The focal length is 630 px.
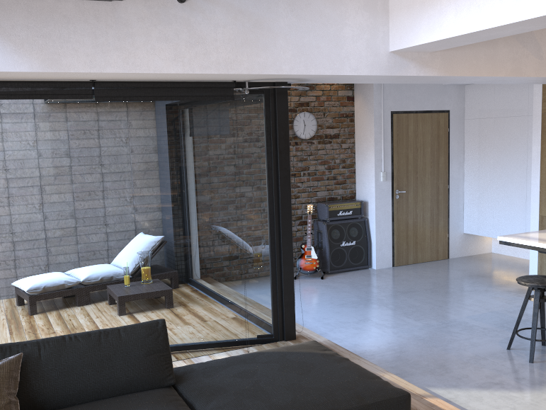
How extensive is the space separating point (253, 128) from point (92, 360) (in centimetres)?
236

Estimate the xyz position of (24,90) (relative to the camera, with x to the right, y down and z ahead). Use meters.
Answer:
(-1.58, -0.73, 4.02)

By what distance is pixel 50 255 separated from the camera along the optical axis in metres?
4.74

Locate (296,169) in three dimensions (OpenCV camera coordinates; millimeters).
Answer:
(313, -472, 8434)

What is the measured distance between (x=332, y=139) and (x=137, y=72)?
5051 millimetres

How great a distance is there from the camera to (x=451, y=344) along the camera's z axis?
5403mm

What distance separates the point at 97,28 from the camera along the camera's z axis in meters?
3.74

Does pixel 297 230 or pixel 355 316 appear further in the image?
pixel 297 230

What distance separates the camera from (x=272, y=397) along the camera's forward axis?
3035 mm

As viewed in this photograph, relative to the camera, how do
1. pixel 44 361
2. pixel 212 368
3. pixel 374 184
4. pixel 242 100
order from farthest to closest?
pixel 374 184 > pixel 242 100 > pixel 212 368 > pixel 44 361

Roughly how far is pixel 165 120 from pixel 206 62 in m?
0.86

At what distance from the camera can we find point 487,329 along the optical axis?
5773 millimetres

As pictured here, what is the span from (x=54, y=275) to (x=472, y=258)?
625cm

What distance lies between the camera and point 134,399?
121 inches

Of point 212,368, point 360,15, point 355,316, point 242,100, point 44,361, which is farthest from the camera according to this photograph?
point 355,316

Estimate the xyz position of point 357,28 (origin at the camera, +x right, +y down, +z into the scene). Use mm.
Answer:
(602, -1247, 4507)

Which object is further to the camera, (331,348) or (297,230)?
(297,230)

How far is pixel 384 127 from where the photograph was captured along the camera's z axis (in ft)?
27.7

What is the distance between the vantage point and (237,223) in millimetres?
4928

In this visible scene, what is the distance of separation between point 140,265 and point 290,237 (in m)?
1.19

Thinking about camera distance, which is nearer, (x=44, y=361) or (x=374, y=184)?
(x=44, y=361)

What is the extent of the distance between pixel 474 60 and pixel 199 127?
87.5 inches

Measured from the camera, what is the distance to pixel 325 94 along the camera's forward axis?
8.53 metres
